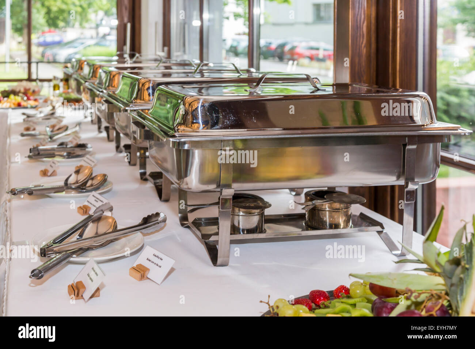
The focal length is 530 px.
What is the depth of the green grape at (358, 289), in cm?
85.9
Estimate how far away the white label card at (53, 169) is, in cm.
199.4
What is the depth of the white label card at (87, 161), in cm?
203.9
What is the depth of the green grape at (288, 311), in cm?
76.9
